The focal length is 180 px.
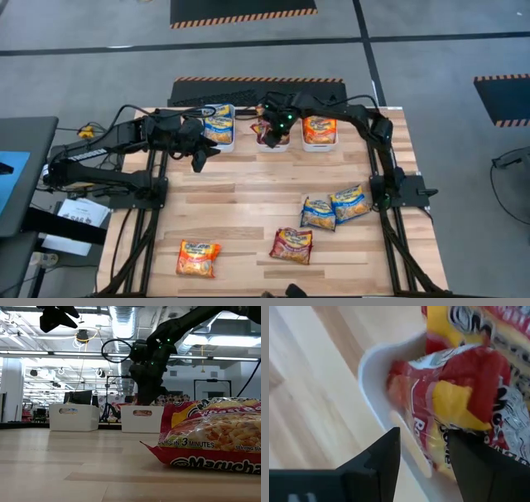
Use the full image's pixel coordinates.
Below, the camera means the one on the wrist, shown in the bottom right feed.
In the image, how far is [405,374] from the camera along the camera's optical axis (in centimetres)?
11.3

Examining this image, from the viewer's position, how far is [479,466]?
0.07 m

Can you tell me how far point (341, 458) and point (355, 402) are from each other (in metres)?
0.07

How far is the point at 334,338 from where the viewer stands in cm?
21.3

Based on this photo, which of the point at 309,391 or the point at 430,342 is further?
the point at 309,391

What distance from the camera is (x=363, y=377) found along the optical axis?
11.7 centimetres

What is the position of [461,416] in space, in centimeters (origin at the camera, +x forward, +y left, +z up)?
(7.8, -2.8, -0.5)

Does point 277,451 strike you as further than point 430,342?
Yes

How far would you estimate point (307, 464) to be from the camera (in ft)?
0.80

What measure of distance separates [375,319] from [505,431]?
0.565 ft

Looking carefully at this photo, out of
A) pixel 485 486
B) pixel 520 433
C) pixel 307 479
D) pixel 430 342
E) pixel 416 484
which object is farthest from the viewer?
pixel 416 484

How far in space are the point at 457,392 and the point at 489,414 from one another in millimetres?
17

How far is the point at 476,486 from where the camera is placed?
6.8 cm

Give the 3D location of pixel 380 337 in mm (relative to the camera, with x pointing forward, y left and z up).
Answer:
(194, 21, 73)

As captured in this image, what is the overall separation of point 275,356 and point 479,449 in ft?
0.91

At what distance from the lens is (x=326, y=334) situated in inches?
8.49

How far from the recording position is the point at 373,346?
7.79 inches
